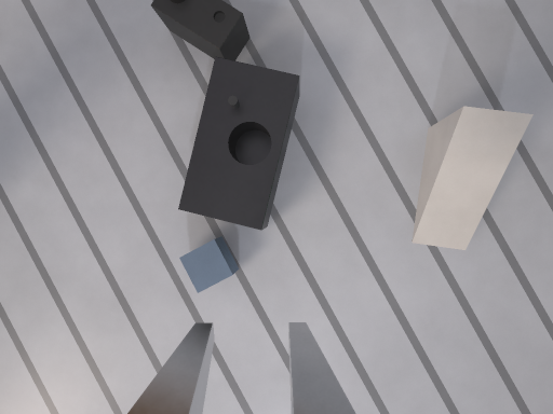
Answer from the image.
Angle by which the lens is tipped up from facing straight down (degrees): 3
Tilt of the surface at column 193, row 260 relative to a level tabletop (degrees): 0
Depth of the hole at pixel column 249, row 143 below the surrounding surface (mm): 33
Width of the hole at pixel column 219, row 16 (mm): 9
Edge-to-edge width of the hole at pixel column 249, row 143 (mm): 32
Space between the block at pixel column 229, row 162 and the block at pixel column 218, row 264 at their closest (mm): 17
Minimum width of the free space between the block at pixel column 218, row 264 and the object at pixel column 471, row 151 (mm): 148
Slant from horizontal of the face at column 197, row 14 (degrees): 0
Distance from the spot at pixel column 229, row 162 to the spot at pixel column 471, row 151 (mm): 171
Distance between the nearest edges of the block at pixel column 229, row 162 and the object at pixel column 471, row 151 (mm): 111
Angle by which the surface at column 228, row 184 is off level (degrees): 0
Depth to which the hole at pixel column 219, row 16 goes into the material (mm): 3
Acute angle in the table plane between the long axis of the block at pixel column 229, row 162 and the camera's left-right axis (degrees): 76
